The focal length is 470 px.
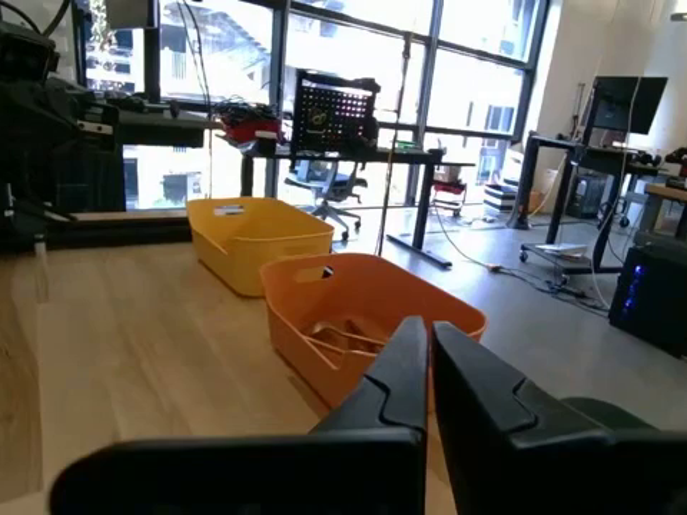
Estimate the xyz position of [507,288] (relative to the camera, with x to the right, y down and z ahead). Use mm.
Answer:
(1121, 211, 3056)

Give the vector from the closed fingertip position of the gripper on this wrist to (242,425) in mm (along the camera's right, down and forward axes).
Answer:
(-99, 110, 256)

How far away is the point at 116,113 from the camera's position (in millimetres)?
566

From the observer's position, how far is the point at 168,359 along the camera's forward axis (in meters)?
0.44

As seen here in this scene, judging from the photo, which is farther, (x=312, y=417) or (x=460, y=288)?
(x=460, y=288)

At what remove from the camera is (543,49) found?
192.44 inches

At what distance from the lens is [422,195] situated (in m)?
3.50

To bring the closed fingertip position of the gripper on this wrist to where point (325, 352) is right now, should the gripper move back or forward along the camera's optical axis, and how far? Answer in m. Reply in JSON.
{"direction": "forward", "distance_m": 0.352}

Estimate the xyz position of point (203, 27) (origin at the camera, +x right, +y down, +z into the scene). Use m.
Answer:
(-0.982, -1.633, 3.395)

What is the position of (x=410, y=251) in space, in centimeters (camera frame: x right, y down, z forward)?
(53.8, -5.0, 366.2)

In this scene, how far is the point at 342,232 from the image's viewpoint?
3.77 metres

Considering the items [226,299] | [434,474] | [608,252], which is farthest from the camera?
[608,252]

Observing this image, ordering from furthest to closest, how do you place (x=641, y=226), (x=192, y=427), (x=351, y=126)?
(x=641, y=226) > (x=351, y=126) > (x=192, y=427)

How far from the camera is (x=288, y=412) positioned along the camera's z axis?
15.06 inches

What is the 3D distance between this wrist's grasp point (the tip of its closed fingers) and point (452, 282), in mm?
3075

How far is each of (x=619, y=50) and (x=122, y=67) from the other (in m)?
4.98

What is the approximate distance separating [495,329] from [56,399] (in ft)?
7.74

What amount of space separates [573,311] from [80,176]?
10.793 feet

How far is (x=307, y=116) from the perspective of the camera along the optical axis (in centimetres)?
240.3

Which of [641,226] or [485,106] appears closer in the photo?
[641,226]

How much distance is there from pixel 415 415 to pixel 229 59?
3867 millimetres

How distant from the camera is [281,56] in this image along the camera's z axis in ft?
11.86

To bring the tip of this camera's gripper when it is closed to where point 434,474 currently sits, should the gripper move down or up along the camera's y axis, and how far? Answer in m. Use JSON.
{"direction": "down", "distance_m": 0.137}

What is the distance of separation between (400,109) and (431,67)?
72.7cm

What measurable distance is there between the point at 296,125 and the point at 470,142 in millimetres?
3030

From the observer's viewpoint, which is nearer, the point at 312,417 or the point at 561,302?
the point at 312,417

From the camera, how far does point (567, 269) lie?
3224 millimetres
